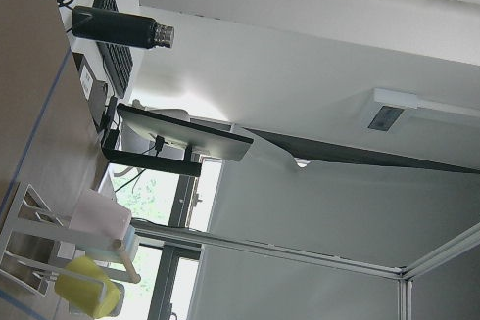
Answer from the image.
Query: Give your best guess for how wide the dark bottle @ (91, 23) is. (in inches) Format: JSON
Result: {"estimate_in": 2.6}
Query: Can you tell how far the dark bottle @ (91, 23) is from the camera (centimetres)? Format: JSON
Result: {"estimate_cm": 101.3}
